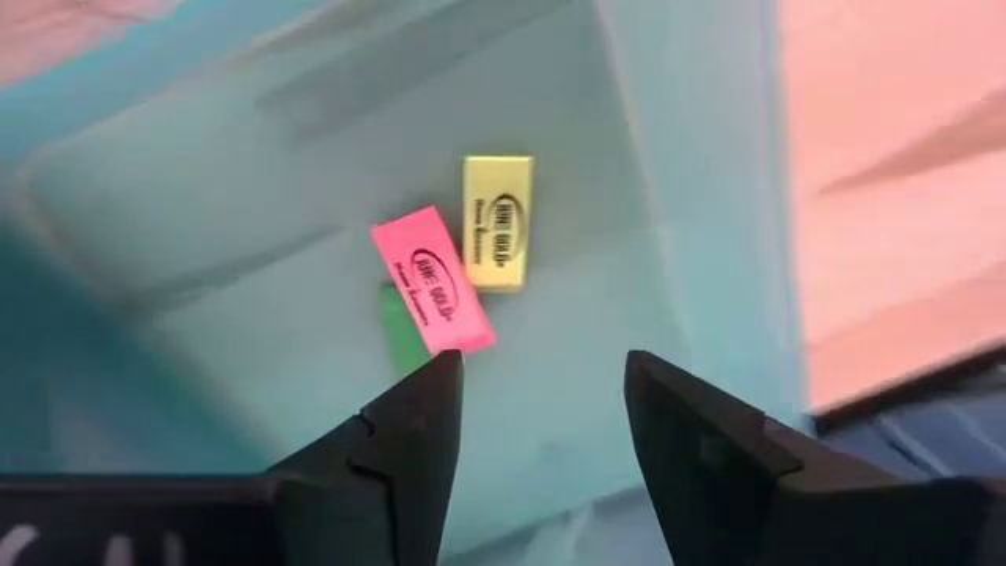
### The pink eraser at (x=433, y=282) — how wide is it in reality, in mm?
22

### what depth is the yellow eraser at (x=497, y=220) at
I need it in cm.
16.1

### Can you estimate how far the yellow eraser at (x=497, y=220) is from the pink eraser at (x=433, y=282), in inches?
1.1

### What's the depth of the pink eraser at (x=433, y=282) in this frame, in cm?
16.6

